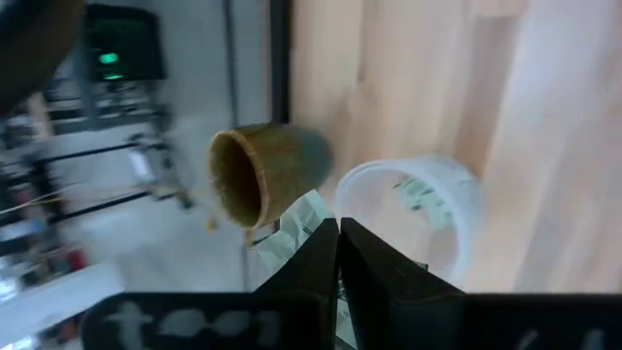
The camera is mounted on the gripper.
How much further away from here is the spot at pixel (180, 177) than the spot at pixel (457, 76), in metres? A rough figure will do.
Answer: Around 2.7 m.
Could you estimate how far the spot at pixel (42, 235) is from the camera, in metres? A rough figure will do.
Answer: Around 2.8 m.
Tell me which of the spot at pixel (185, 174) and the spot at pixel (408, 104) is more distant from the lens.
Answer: The spot at pixel (185, 174).
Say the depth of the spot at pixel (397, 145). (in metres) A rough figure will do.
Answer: Around 0.3 m.
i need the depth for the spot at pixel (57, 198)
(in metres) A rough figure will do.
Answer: Around 2.8 m.
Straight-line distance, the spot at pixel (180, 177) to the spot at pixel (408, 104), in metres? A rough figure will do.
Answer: Around 3.0 m.
